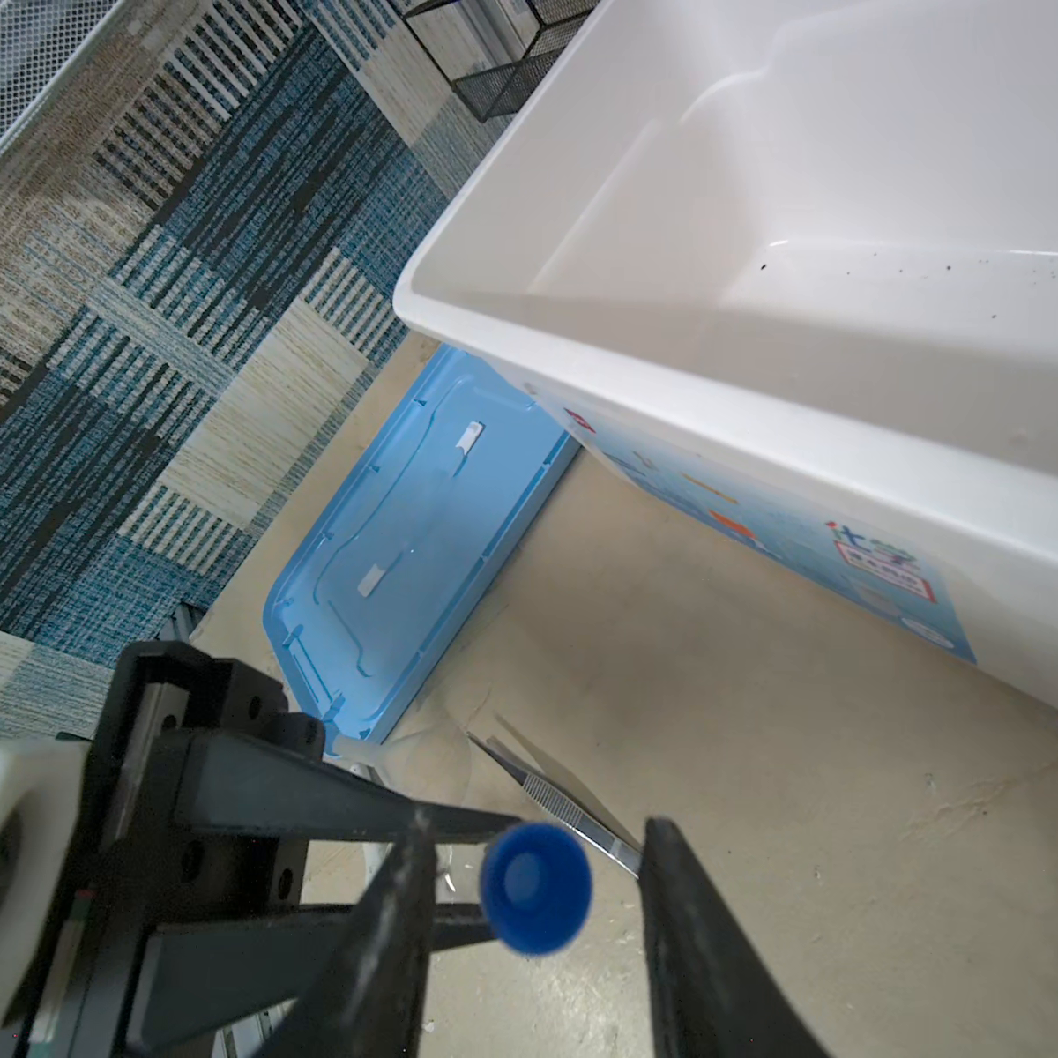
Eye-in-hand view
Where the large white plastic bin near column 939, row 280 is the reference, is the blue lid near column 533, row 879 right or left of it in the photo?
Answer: left
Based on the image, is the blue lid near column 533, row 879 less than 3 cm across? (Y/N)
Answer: Y
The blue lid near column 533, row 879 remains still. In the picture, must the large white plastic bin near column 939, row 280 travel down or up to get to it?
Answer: down
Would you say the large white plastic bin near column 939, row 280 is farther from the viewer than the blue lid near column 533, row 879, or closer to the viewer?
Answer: farther
